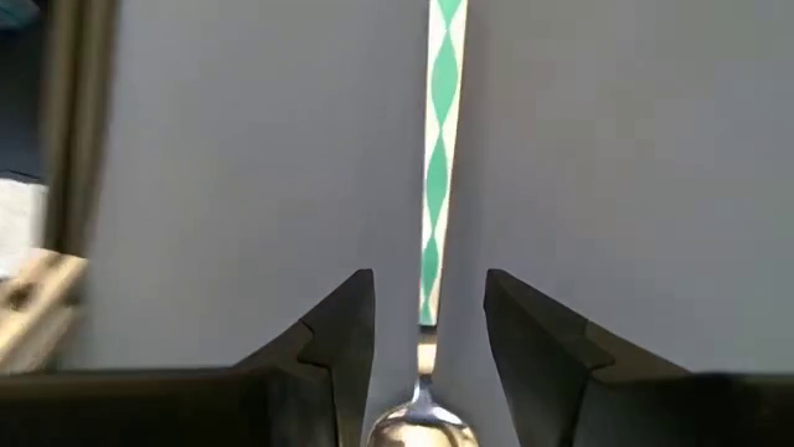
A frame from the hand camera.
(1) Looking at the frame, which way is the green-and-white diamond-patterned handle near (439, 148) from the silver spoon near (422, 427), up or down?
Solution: Up
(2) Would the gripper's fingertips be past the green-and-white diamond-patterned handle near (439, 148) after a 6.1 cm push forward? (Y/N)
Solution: Y
